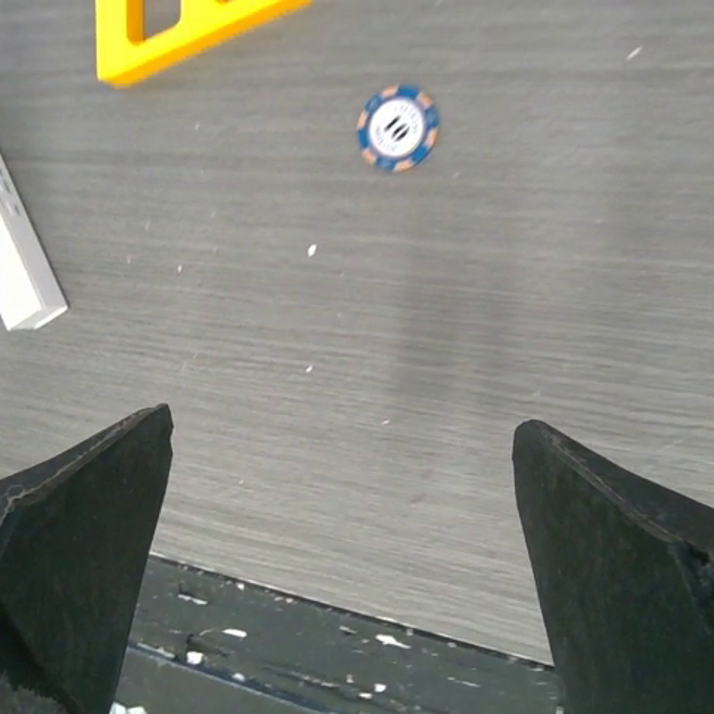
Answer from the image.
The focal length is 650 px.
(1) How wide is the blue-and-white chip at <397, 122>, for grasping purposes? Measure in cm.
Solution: 4.0 cm wide.
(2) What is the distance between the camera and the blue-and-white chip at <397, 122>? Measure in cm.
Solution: Around 31.3 cm.
